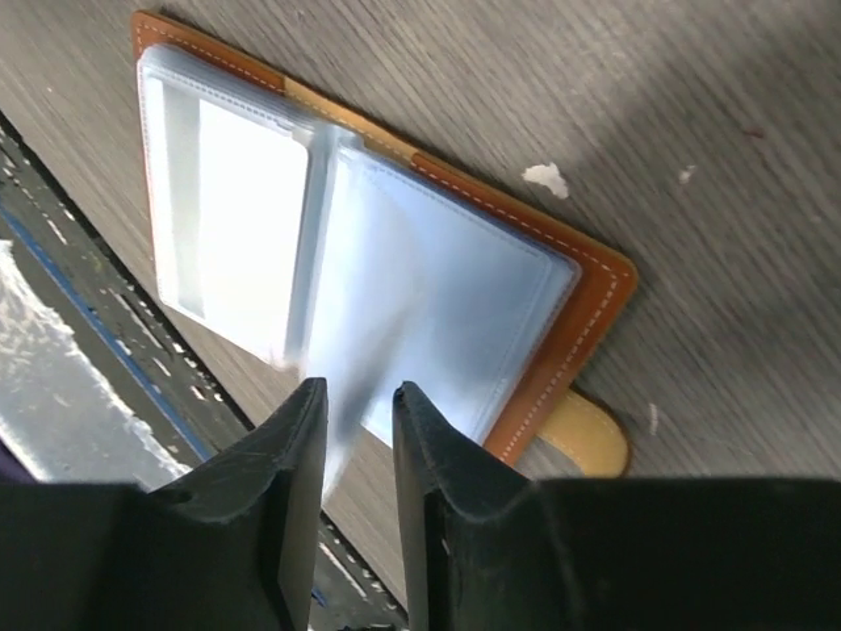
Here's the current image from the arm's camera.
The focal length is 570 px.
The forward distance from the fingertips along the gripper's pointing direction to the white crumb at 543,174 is 0.021 meters.
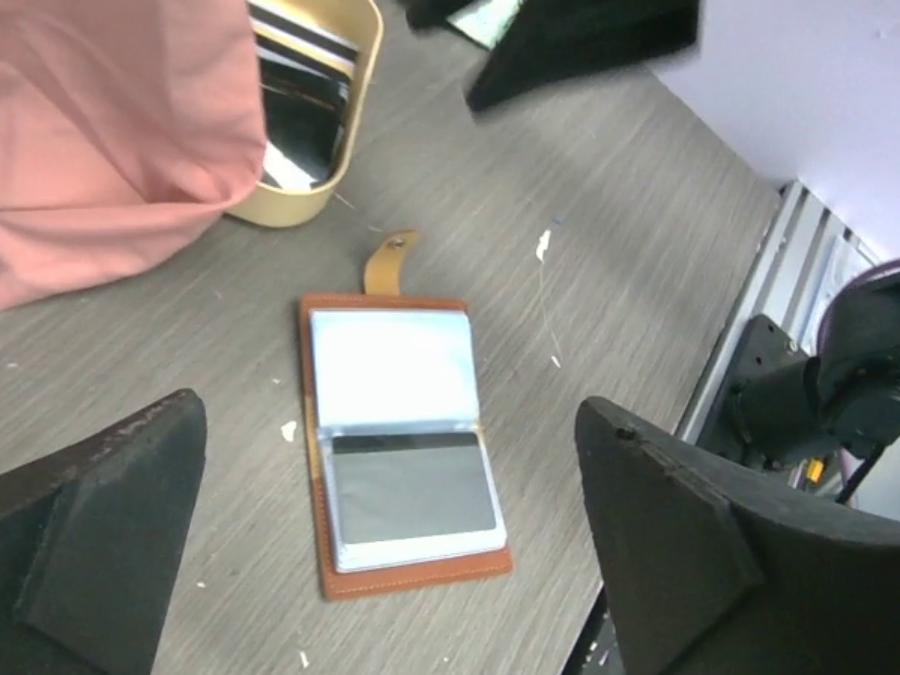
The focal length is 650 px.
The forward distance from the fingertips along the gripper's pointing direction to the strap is 0.191 meters.
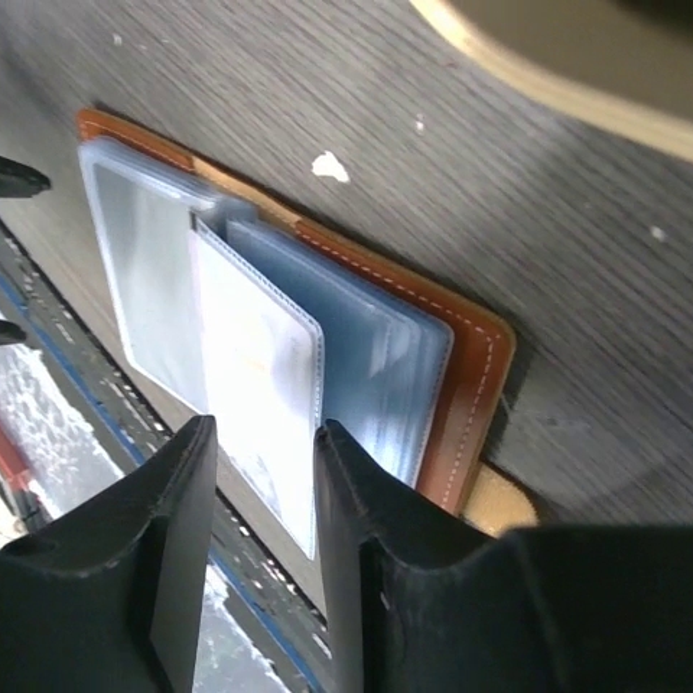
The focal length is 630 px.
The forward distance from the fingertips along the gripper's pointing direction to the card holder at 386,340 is 0.008 meters.
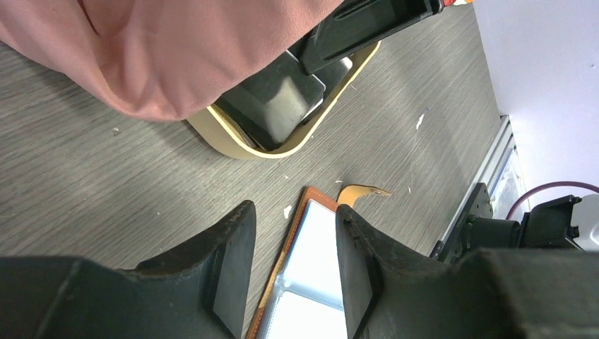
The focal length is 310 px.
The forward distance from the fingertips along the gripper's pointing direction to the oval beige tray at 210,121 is 0.044 meters.
